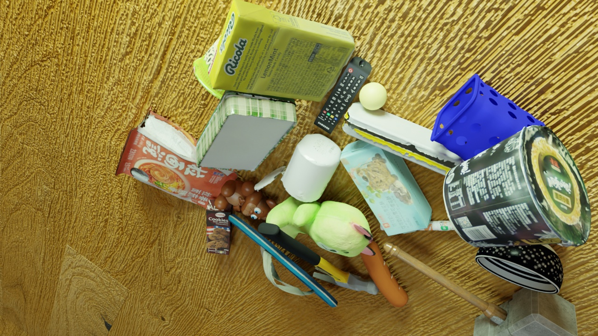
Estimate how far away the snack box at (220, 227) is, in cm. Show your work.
Endpoints: (214, 199), (212, 252)
Physical span ≈ 11.8 cm
Span in pixels = √((214 - 212)² + (252 - 199)²) = 53 px
Focal length ≈ 430 px
Depth = focal length × physical span / span in pixels = 430 × 11.8 / 53 = 95.7 cm
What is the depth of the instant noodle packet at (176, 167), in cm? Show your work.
Endpoints: (127, 136), (236, 177)
Physical span ≈ 24.2 cm
Span in pixels = √((236 - 127)² + (177 - 136)²) = 116 px
Depth = focal length × physical span / span in pixels = 430 × 24.2 / 116 = 89.7 cm
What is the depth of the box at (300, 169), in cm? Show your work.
Endpoints: (257, 190), (315, 133)
Physical span ≈ 14.1 cm
Span in pixels = √((315 - 257)² + (190 - 133)²) = 81 px
Depth = focal length × physical span / span in pixels = 430 × 14.1 / 81 = 74.9 cm
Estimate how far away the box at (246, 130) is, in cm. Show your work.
Endpoints: (205, 127), (293, 127)
Physical span ≈ 14.6 cm
Span in pixels = 293 - 205 = 88 px
Depth = focal length × physical span / span in pixels = 430 × 14.6 / 88 = 71.3 cm
